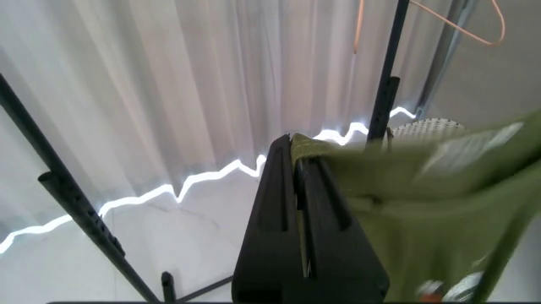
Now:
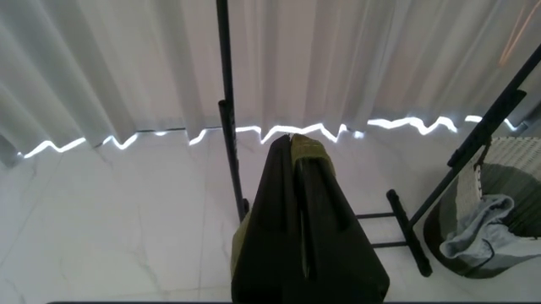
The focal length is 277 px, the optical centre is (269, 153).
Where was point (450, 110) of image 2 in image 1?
[357, 115]
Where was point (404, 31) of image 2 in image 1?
[286, 51]
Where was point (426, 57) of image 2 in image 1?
[315, 71]
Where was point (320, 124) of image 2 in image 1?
[237, 161]
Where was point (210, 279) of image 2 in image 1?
out of view
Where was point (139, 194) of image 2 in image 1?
out of view
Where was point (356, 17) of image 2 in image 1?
[233, 46]
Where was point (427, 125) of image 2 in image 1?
[343, 134]
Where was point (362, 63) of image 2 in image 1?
[256, 90]
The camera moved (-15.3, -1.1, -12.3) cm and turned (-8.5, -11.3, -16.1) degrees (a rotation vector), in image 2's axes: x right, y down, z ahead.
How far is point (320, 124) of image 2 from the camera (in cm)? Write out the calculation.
Match in image 1: (237, 161)
Lens distortion: small
With the camera's turn undone = (237, 161) rotated by (8.5, 11.3, 16.1) degrees = (296, 119)
Disparity in x = 296 - 320 = -24 px
Pixels from centre = 296 - 269 = 27 px
Depth = (focal length * move right - pixels from centre * move ahead) / disparity = (277 * (-15.3) - 27 * (-12.3)) / (-24) = (-4238.1 - (-332.1)) / (-24) = -3906 / (-24) = 162.8 cm
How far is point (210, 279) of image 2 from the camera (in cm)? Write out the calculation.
Match in image 1: out of view, so can't triangulate
Estimated depth ≈ 108.5 cm
